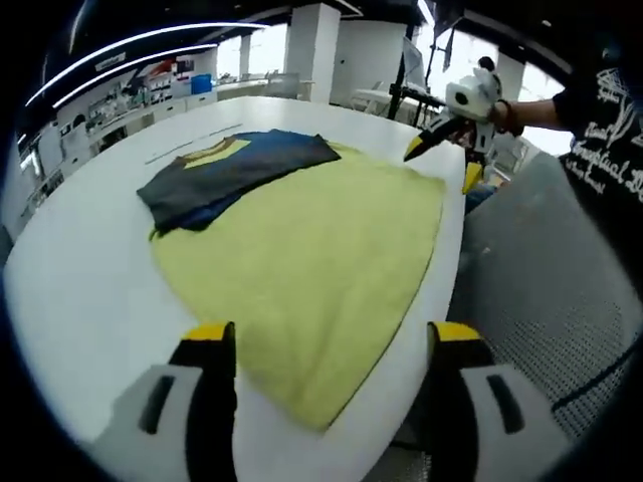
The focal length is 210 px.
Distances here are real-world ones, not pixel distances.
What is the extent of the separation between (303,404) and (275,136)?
451 mm

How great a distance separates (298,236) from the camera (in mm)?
202

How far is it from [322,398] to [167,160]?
0.483 metres

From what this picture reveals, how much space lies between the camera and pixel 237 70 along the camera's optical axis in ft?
13.275

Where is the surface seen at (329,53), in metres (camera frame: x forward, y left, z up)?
(3.250, 0.008, 3.863)

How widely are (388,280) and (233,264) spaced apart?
0.133m

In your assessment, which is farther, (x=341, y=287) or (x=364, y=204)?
(x=364, y=204)

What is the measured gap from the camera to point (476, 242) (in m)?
0.214

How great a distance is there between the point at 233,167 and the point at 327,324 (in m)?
0.266

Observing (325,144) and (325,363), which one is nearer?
(325,363)

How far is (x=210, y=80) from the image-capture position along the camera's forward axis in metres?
1.704

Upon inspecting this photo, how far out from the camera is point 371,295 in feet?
0.529

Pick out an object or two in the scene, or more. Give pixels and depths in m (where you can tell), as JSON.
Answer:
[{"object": "folded dark garment", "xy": [226, 171], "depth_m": 0.278}, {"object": "grey chair", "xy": [543, 272]}, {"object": "yellow template", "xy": [311, 241], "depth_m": 0.198}, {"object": "white table", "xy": [80, 261]}]

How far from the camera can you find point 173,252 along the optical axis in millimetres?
164

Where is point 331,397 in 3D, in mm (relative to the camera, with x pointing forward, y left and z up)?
(102, -1, -98)

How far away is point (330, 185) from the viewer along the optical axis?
10.95 inches

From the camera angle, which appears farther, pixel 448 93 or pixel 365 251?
pixel 448 93

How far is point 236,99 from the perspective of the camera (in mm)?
883
